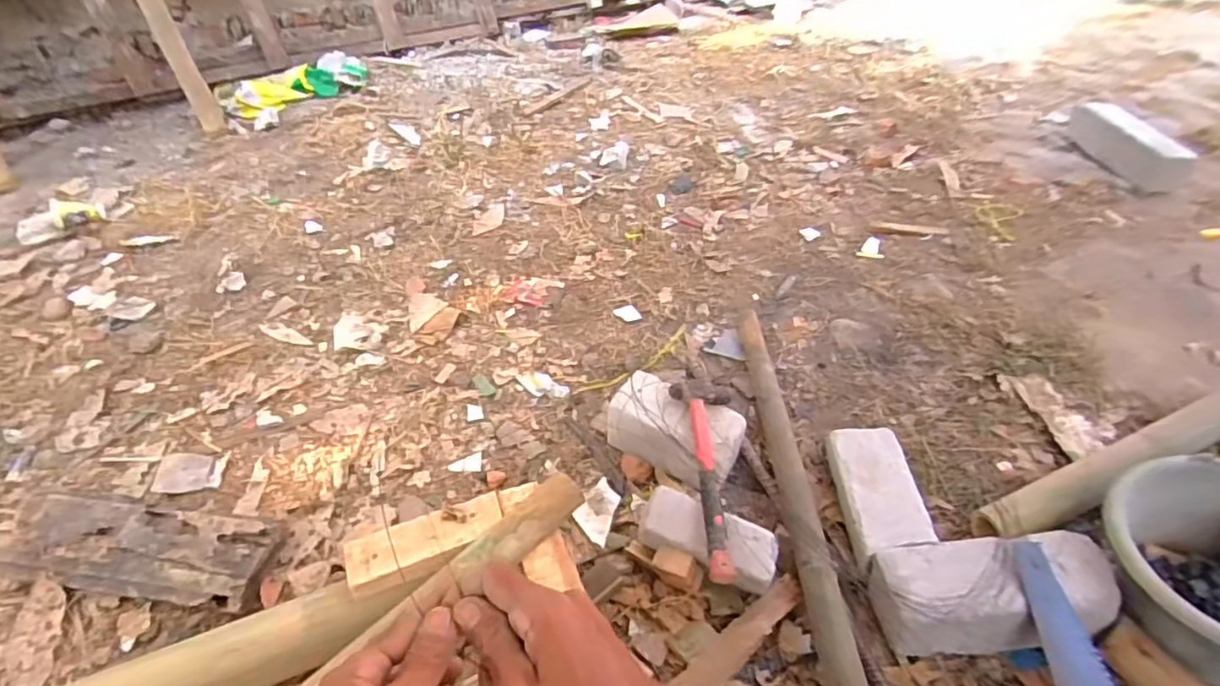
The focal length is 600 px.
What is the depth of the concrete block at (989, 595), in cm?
74.9
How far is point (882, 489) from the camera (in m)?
0.84
